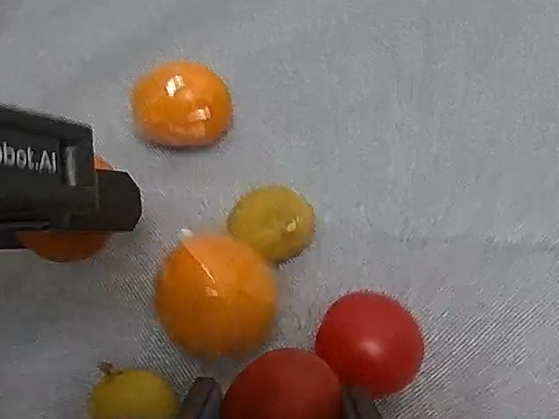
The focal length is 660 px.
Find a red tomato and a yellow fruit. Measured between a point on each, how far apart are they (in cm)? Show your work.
Red tomato: at (280, 412), depth: about 13.3 cm
Yellow fruit: at (275, 221), depth: about 22.0 cm
Difference across the image: about 4.2 cm
Depth difference = 22.0 - 13.3 = 8.7 cm
Straight-line distance = sqrt(difference across the image^2 + depth difference^2) = sqrt(4.2^2 + 8.7^2) = 9.7 cm
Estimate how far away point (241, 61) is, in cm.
30.0
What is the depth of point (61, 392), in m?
0.222
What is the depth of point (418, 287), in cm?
21.4
